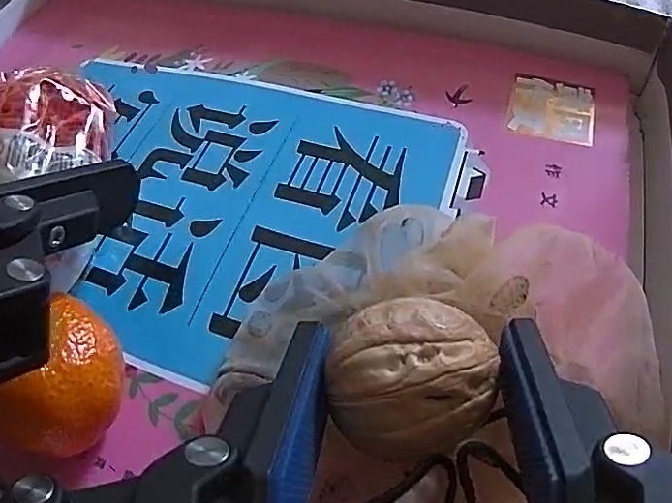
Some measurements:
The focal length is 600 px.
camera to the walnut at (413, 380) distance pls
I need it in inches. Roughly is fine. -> 4
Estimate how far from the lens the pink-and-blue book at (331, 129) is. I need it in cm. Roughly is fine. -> 20
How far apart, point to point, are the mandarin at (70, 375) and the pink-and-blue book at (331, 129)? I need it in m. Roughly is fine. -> 0.12
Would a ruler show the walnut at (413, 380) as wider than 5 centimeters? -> No.
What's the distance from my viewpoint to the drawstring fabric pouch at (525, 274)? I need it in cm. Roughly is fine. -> 12
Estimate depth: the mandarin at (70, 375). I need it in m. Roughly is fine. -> 0.11
